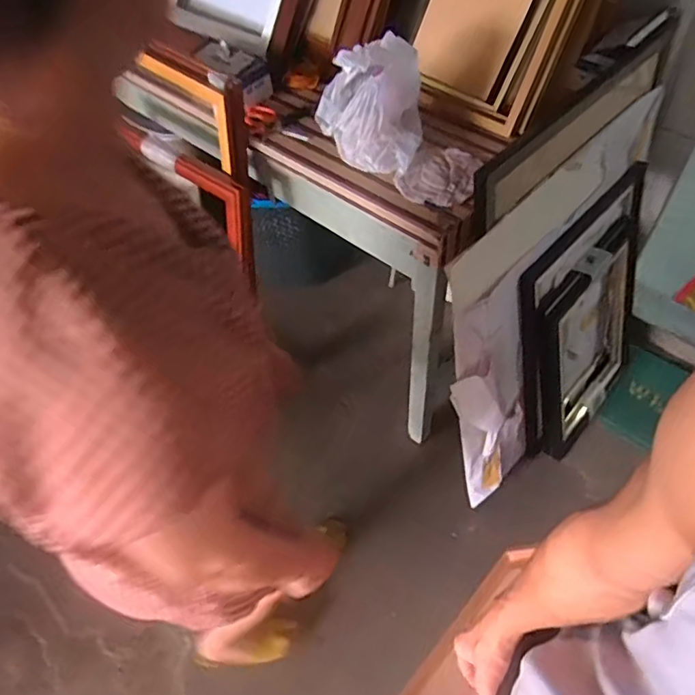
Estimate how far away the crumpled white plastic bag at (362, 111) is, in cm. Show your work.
Opposite edges: (387, 31), (387, 174)
Actual span ≈ 26.4 cm
Apparent span = 174 − 31 = 143 px
Focal length ≈ 540 px
Distance from the camera = focal length × actual span / apparent span = 540 × 26.4 / 143 = 99.7 cm
